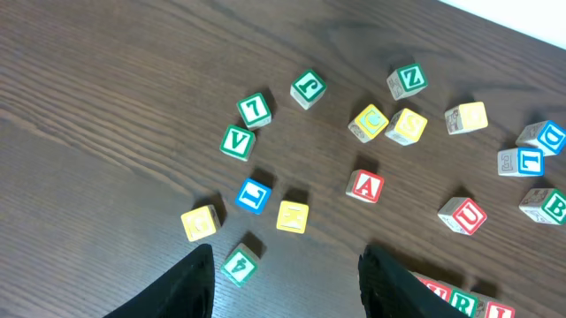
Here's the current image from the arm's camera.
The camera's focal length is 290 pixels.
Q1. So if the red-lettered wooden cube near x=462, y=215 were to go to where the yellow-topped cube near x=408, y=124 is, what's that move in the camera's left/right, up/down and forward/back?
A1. 5.7 cm to the left, 10.1 cm up and 0.8 cm forward

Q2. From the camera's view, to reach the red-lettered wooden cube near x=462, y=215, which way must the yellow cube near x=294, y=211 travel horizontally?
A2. right

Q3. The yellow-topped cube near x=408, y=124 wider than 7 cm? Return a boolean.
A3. false

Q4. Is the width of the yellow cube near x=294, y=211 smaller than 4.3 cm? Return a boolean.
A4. true

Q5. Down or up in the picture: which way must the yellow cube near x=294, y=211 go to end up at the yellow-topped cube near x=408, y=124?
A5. up

